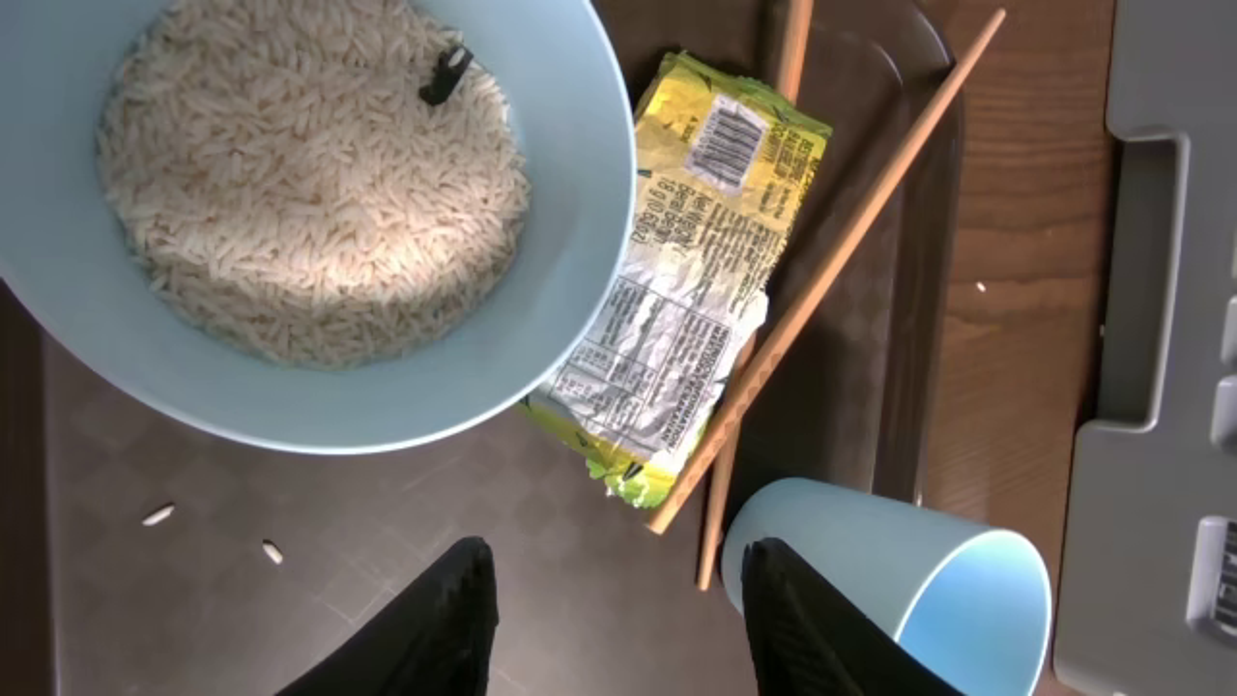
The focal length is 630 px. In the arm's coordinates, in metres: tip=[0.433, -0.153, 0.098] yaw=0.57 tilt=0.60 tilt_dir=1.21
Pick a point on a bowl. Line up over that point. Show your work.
Bowl: pixel (389, 405)
Spot straight below the gripper: (451, 427)
Gap right in the image ≈ -0.021 m
Gap up in the image ≈ 0.015 m
Image right, in the arm's axes = (cos(yaw), sin(yaw)) = (cos(0.57), sin(0.57)) = (0.842, 0.540)
Image up, in the arm's axes = (-sin(yaw), cos(yaw)) = (-0.540, 0.842)
Move = gap right * image right + gap up * image up = -0.021 * (0.842, 0.540) + 0.015 * (-0.540, 0.842) = (-0.026, 0.001) m
Target = tip + move = (0.433, -0.153) + (-0.026, 0.001) = (0.407, -0.152) m
Distance to move = sqrt((-0.026)^2 + 0.001^2) = 0.026 m
Already lined up (within 0.02 m)? 0.026 >= 0.02, so no
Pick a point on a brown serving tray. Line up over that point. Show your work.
Brown serving tray: pixel (835, 422)
Spot straight below the gripper: (451, 427)
Gap right in the image ≈ 0.156 m
Gap up in the image ≈ -0.014 m
Image right, in the arm's axes = (cos(yaw), sin(yaw)) = (cos(0.57), sin(0.57)) = (0.842, 0.540)
Image up, in the arm's axes = (-sin(yaw), cos(yaw)) = (-0.540, 0.842)
Move = gap right * image right + gap up * image up = 0.156 * (0.842, 0.540) + (-0.014) * (-0.540, 0.842) = (0.139, 0.072) m
Target = tip + move = (0.433, -0.153) + (0.139, 0.072) = (0.572, -0.081) m
Distance to move = sqrt(0.139^2 + 0.072^2) = 0.157 m
Already lined up (within 0.02 m)? 0.157 >= 0.02, so no
